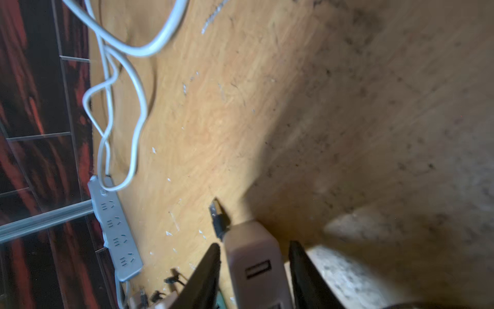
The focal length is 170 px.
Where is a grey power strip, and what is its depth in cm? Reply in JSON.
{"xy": [107, 206], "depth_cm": 40.1}
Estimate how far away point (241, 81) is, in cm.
10.8
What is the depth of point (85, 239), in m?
0.74
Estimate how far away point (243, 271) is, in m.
0.08
